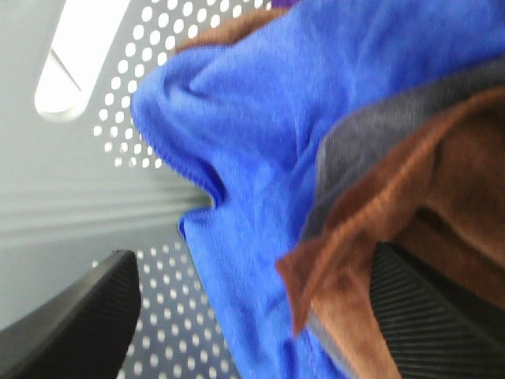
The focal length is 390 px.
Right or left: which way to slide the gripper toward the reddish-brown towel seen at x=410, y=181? Right
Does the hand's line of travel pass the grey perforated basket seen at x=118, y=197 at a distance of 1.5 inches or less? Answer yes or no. No
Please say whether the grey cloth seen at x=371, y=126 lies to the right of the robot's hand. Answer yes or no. Yes
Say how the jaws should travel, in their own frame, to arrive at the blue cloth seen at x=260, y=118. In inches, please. Right: 0.3 inches / up: 0.9 inches / forward: 4.5 inches
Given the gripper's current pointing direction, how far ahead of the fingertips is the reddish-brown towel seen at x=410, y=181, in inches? Roughly 0.6 inches
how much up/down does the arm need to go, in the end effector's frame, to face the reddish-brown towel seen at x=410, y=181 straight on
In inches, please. Up: 1.0 inches
